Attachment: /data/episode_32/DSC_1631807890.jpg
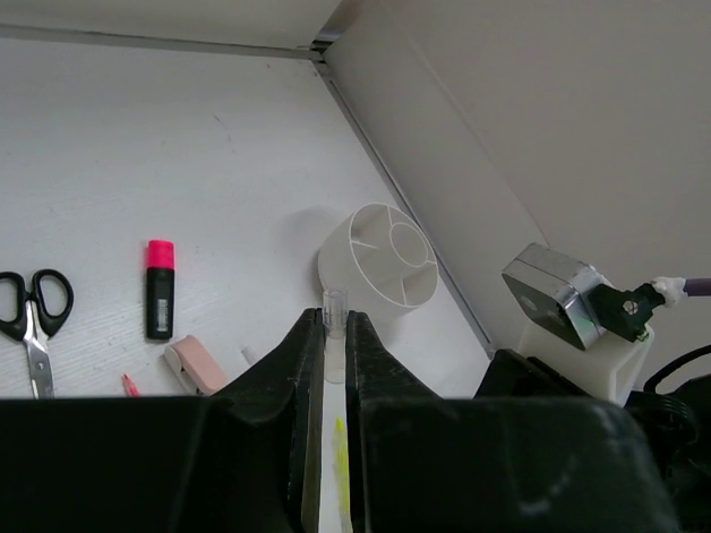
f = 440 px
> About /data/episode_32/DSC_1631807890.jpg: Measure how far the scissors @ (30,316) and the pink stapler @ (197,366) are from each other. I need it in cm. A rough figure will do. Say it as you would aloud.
Fifteen centimetres.
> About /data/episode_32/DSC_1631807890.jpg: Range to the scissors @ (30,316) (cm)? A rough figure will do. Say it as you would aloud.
Thirty-eight centimetres.
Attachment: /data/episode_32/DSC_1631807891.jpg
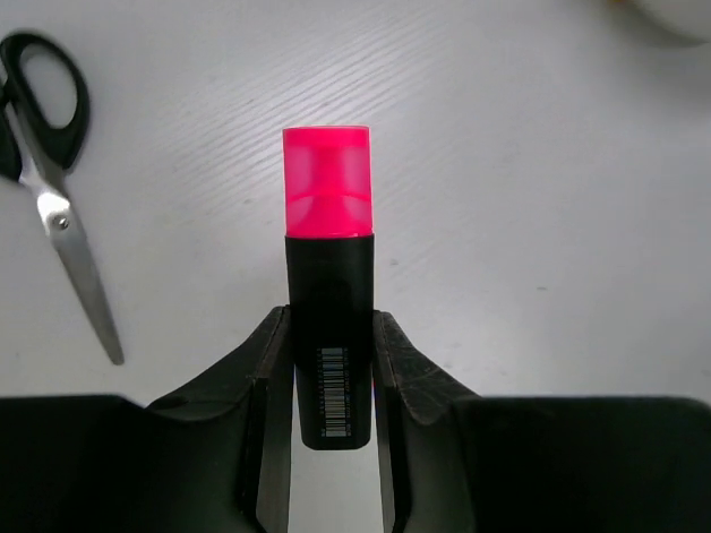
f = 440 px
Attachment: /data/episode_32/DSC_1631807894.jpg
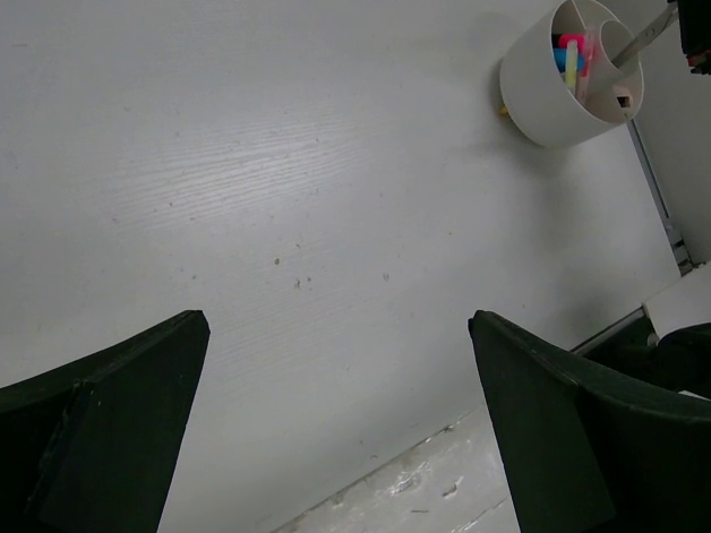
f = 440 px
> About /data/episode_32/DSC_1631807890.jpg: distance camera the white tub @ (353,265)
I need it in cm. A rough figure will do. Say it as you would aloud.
Fifty-two centimetres.
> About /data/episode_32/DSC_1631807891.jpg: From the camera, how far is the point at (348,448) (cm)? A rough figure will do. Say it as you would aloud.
Fifteen centimetres.
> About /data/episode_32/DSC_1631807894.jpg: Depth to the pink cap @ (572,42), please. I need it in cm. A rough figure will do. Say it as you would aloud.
Forty-four centimetres.
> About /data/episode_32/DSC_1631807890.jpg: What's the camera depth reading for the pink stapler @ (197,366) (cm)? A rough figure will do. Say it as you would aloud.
Forty-one centimetres.
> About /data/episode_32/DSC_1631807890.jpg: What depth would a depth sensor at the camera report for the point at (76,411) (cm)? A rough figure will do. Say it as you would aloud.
Three centimetres.
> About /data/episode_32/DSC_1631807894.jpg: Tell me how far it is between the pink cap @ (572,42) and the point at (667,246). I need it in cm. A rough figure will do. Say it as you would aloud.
Thirty-six centimetres.
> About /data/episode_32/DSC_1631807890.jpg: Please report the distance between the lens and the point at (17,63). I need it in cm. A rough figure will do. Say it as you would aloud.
Forty-seven centimetres.
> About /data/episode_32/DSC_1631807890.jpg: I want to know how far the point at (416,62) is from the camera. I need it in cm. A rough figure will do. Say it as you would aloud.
Seventy-nine centimetres.
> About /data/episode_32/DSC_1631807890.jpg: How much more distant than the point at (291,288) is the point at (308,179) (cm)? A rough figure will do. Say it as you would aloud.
Eleven centimetres.
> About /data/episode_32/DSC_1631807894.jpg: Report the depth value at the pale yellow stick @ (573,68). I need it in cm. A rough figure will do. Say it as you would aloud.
Forty-four centimetres.
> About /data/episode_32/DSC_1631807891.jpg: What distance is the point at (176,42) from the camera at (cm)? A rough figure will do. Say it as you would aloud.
Twenty-two centimetres.
